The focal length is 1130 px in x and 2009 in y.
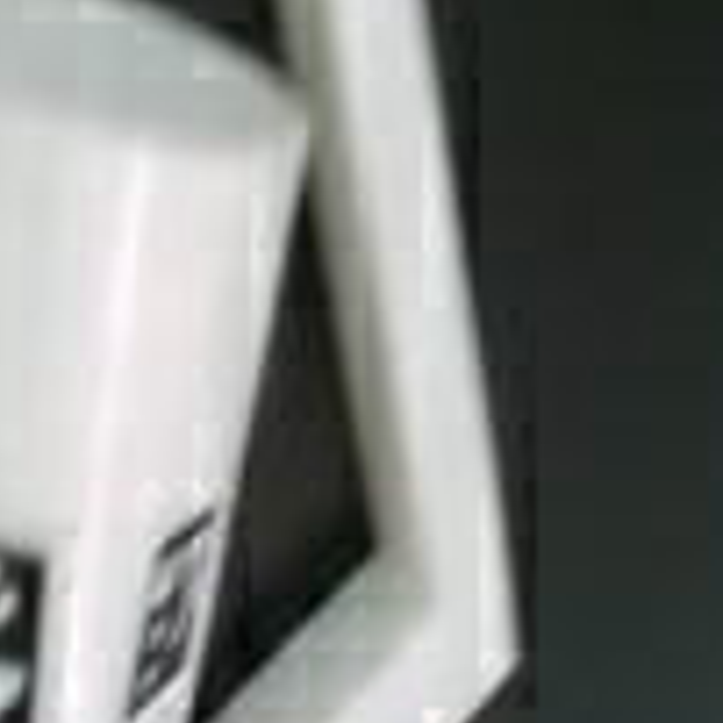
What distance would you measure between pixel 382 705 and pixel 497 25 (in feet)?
0.35

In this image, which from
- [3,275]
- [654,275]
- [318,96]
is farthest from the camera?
[654,275]

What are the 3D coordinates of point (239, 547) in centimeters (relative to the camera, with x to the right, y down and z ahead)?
(-3.0, 2.6, 28.0)

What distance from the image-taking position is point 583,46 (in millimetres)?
314

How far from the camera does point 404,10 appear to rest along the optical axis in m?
0.25

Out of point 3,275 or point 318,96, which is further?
point 318,96

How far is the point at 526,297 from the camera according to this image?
314mm

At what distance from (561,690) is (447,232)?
11.1cm

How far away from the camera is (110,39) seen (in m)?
0.23

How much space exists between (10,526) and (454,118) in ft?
0.49

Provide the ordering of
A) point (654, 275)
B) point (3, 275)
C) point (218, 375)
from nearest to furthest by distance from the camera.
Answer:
point (3, 275) → point (218, 375) → point (654, 275)

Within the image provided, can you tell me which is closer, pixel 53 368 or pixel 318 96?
pixel 53 368

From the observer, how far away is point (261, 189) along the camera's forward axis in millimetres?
191

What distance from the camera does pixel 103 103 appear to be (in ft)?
0.60

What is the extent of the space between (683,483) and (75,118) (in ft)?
0.77

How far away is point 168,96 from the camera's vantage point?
0.658 feet

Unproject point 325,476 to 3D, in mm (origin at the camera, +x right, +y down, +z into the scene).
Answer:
(-9, 16, 289)

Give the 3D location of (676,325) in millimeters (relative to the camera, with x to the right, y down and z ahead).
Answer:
(97, -6, 342)

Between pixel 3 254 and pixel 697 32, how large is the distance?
22.7cm

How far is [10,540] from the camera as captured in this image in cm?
18.3

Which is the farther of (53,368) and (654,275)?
(654,275)

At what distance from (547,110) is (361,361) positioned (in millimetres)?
73

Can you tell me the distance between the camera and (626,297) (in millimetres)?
331
